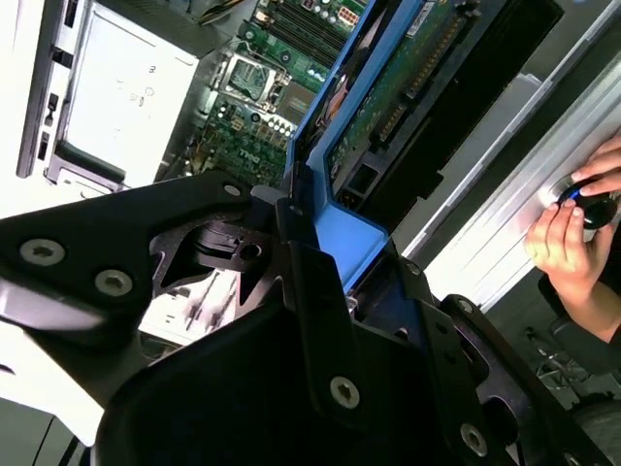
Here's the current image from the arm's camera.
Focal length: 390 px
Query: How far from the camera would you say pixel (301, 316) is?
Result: 77 millimetres
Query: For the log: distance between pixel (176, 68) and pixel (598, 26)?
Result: 302 millimetres
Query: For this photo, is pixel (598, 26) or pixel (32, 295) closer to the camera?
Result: pixel (32, 295)
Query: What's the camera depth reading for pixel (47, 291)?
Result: 60 millimetres
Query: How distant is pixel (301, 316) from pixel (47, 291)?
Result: 44 millimetres
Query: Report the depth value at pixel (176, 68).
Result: 286 millimetres
